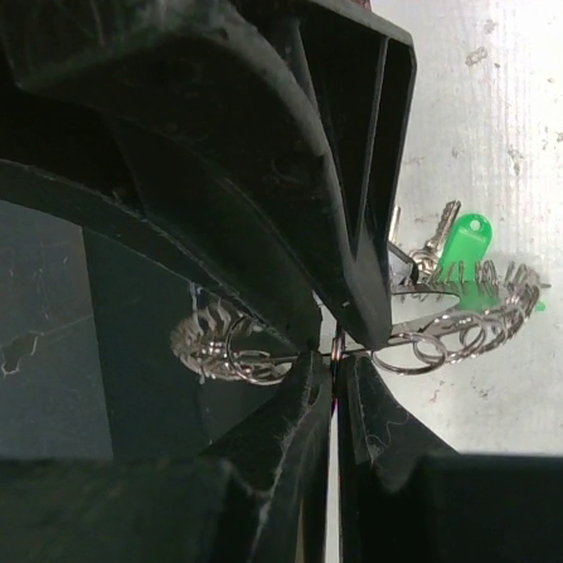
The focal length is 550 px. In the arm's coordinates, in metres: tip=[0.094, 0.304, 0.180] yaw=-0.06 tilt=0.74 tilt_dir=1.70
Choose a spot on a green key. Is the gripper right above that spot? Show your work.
Green key: at (464, 239)
Spot straight below the gripper: (388, 283)
Error right in the image ≈ 0.043 m
Error up in the image ≈ 0.026 m
Image right, in the arm's axes = (cos(yaw), sin(yaw)) = (cos(-0.06), sin(-0.06)) = (0.998, -0.060)
Image up, in the arm's axes = (-sin(yaw), cos(yaw)) = (0.060, 0.998)
Move = error right * image right + error up * image up = 0.043 * (0.998, -0.060) + 0.026 * (0.060, 0.998) = (0.044, 0.023) m
New position = tip + move = (0.094, 0.304) + (0.044, 0.023) = (0.138, 0.327) m
Length of the move = sqrt(0.044^2 + 0.023^2) = 0.050 m
Lined up (within 0.02 m)? 0.050 >= 0.02, so no
